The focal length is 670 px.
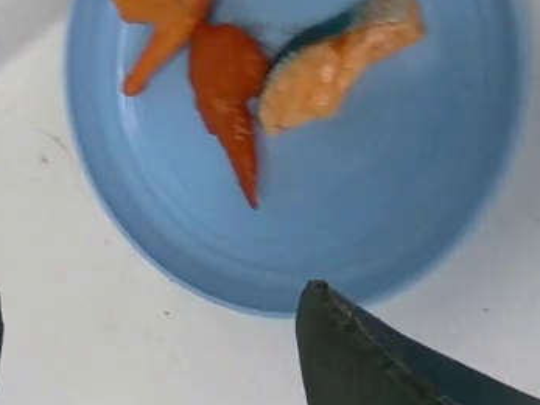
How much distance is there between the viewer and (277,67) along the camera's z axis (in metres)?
0.285

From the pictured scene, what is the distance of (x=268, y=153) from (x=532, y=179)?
4.17 inches

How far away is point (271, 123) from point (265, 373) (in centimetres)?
12.7

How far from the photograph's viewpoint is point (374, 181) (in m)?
0.290

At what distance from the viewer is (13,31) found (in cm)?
35.6

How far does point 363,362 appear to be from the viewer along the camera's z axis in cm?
10.6

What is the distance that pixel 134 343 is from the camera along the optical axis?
0.370 metres

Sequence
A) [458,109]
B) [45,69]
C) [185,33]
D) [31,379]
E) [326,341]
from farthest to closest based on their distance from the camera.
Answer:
[31,379], [45,69], [185,33], [458,109], [326,341]

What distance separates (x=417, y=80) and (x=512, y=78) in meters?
0.037

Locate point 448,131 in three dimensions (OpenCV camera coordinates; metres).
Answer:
(0.066, -0.027, 0.272)

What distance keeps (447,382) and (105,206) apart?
0.250 metres

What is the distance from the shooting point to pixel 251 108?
0.980 ft

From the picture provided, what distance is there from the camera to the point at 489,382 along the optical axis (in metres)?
0.096

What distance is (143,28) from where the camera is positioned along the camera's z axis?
1.029 ft

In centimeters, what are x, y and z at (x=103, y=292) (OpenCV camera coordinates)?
(-9.5, 5.1, 37.1)

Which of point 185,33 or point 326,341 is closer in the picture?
point 326,341

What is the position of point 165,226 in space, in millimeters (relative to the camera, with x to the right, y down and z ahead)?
(-52, 12, 325)

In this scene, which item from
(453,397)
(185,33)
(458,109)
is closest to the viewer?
(453,397)

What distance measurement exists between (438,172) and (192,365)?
0.544ft

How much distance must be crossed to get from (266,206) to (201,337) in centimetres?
8.5

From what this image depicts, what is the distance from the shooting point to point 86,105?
32.0 centimetres

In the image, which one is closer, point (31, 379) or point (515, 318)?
point (515, 318)
